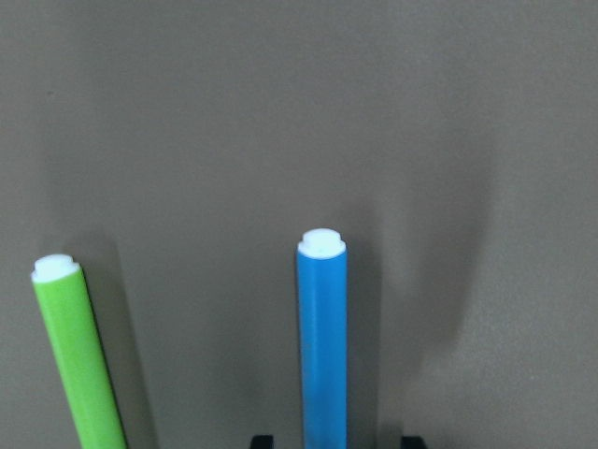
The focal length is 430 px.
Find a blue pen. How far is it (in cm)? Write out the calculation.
Location: (320, 250)
Opposite edges: (300, 338), (346, 338)
Size in pixels = 346 - 300 = 46 px
Actual size ≈ 1.5 cm
Depth = focal length × actual size / size in pixels = 430 × 1.5 / 46 = 14.0 cm
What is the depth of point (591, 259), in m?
0.139
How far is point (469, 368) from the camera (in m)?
0.154
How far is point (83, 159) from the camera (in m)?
0.148
